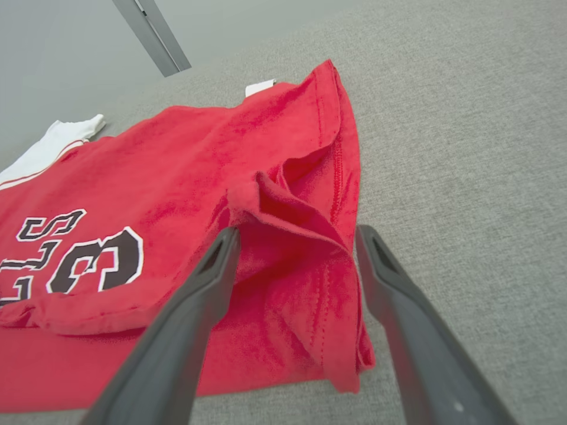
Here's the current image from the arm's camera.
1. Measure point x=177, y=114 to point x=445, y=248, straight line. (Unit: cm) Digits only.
23
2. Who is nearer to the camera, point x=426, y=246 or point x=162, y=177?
point x=426, y=246
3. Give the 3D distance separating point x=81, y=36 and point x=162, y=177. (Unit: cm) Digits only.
64
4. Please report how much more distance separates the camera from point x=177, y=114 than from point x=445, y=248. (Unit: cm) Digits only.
11
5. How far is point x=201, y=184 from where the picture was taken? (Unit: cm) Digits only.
20
